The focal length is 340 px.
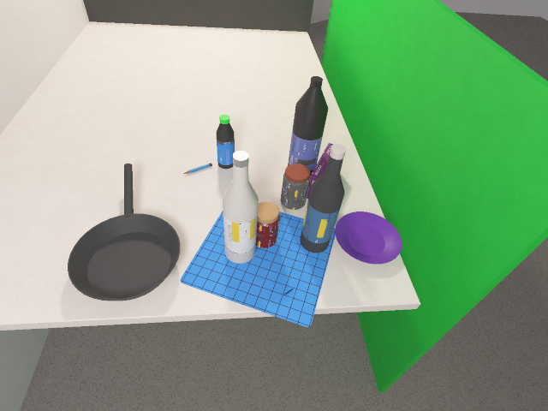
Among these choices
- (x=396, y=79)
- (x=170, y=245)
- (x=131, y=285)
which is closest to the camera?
(x=131, y=285)

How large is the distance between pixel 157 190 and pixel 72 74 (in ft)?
2.675

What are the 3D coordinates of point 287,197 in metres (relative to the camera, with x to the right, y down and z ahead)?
(0.036, -0.022, 0.933)

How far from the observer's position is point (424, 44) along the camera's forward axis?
966mm

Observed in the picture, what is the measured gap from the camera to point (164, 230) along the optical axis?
84.7 cm

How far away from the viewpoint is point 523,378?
4.535 ft

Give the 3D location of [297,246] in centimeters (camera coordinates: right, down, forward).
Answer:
(6.1, 10.5, 87.8)

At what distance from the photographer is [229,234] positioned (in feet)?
2.491

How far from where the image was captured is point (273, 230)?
2.686ft

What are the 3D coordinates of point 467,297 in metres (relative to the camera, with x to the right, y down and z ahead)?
(0.455, 0.217, 0.802)

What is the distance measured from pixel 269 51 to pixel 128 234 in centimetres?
124.4

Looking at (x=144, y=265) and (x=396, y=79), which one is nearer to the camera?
(x=144, y=265)

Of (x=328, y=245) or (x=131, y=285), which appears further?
(x=328, y=245)

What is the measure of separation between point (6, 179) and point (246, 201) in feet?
2.482

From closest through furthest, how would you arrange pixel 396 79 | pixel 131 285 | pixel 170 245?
1. pixel 131 285
2. pixel 170 245
3. pixel 396 79

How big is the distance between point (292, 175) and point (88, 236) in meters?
0.517

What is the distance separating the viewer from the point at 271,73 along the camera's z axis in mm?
1545

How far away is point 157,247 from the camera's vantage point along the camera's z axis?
83.9 centimetres

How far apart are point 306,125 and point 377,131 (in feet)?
1.618

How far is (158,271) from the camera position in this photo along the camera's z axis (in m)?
0.792

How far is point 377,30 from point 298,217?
83.1 centimetres

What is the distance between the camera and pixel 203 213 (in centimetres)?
93.1
